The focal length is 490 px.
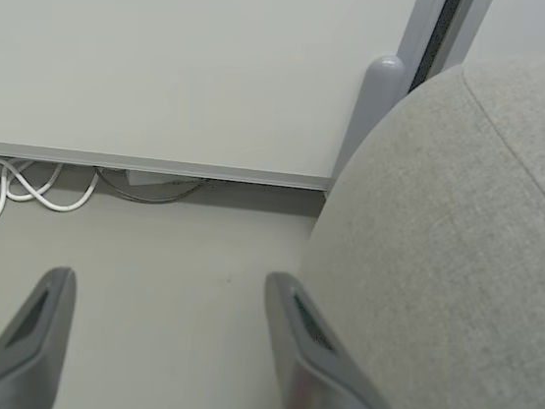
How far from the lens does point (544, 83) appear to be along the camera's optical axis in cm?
25.8

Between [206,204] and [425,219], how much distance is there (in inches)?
19.57

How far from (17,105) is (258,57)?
29.8 cm

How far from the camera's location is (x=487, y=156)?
225mm

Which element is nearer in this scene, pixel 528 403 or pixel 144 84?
pixel 528 403

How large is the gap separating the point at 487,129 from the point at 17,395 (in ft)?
0.75

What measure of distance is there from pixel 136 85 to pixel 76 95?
0.08m

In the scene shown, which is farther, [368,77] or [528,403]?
[368,77]

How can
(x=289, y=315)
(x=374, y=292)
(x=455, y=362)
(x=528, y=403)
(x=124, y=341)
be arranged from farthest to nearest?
(x=124, y=341) → (x=374, y=292) → (x=455, y=362) → (x=528, y=403) → (x=289, y=315)

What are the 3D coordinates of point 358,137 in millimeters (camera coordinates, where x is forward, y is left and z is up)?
(628, -100, 80)

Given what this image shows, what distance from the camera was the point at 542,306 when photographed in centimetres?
16.1

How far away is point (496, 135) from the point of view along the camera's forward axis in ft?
0.76

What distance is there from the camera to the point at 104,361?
454 millimetres

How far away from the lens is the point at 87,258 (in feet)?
1.85

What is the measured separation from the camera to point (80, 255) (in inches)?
22.18

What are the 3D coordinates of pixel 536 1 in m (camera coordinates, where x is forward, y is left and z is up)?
(0.553, -0.258, 0.200)

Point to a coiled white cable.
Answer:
(10, 191)

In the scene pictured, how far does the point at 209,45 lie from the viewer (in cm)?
54.7
